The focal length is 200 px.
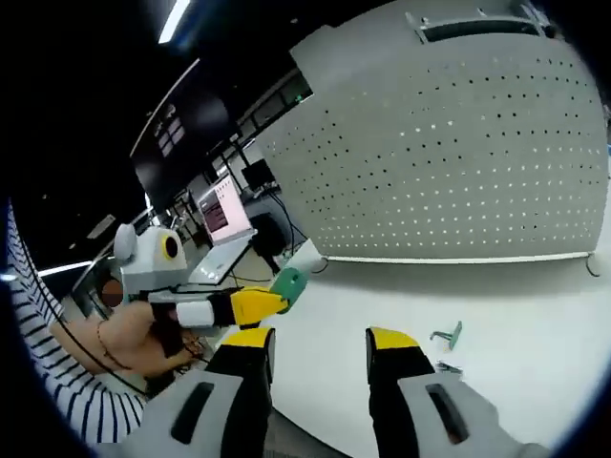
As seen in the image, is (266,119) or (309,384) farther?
(266,119)

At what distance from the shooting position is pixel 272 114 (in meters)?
3.663

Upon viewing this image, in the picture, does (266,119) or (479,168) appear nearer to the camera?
(479,168)

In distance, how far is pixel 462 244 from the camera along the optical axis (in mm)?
295

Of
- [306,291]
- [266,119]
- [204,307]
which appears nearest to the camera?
[204,307]

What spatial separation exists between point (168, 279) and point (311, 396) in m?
0.269

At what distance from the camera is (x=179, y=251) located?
188 mm

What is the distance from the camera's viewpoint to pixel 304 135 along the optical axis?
353mm

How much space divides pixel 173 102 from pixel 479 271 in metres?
0.979

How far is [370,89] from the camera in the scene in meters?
0.231

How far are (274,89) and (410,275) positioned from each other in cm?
422.4

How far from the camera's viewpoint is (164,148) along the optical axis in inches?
21.95

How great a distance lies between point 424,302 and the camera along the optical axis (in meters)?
0.299

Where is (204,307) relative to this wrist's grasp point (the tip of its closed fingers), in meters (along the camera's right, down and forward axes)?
(-0.102, 0.004, 0.009)

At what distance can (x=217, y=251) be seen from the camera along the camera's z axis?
0.812 metres

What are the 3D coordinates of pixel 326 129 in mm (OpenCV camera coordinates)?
(16, -183, 317)

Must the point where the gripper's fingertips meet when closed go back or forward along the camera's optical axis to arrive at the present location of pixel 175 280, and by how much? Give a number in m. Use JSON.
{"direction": "forward", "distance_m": 0.046}

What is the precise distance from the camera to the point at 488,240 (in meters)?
0.256

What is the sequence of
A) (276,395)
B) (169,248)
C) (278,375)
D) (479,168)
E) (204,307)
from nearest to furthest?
(204,307) < (169,248) < (479,168) < (276,395) < (278,375)

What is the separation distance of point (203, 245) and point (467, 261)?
477.3 cm

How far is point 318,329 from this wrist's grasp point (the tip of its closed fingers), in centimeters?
27.5

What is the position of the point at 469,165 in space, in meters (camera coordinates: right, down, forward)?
(0.217, -0.098, 0.216)

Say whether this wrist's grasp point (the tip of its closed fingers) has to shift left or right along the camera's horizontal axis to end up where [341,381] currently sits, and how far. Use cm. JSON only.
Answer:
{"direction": "right", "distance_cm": 2.5}

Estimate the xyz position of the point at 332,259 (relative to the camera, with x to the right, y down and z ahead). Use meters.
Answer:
(0.042, 0.069, 0.560)

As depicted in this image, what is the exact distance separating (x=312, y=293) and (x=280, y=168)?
1.010 ft

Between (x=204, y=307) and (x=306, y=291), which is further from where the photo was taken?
(x=306, y=291)

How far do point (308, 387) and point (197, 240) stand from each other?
4.692 meters
